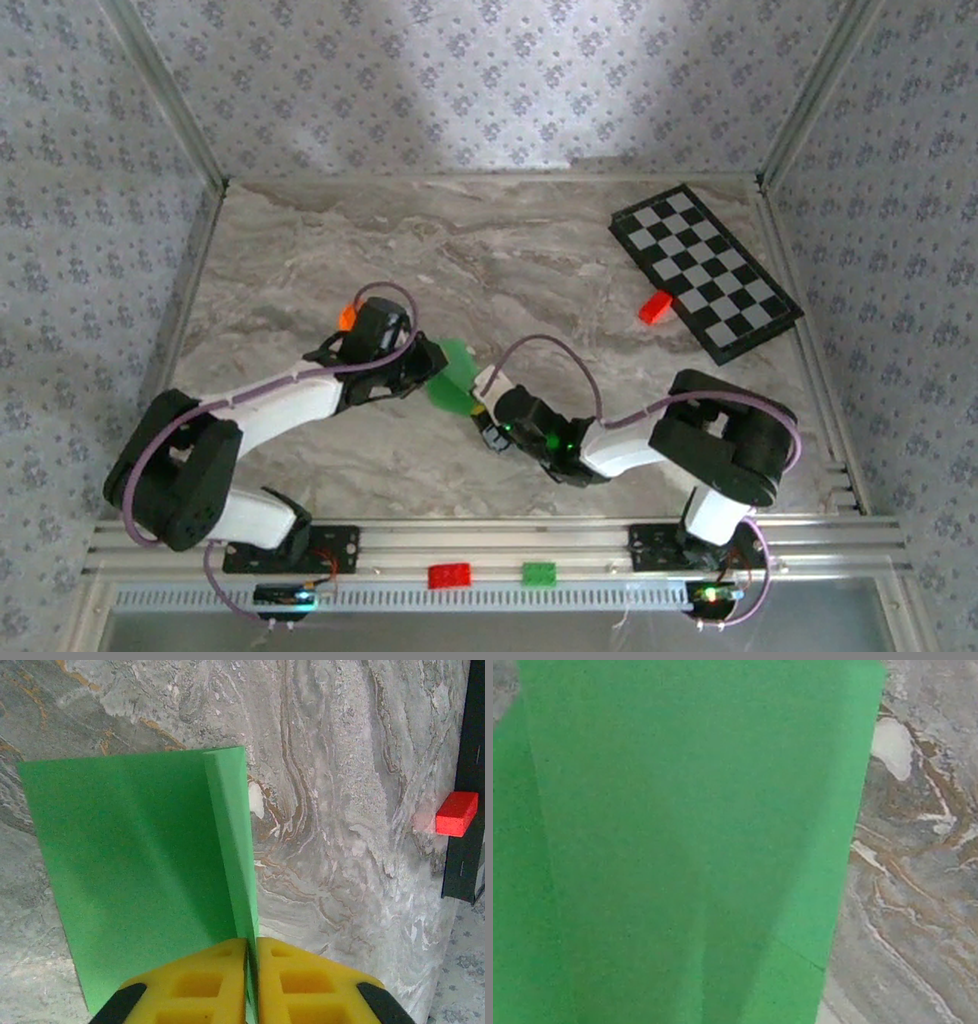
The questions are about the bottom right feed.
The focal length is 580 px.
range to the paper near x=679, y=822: 11.5 cm
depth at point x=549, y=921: 11.7 cm
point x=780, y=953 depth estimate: 12.1 cm
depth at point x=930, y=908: 13.9 cm
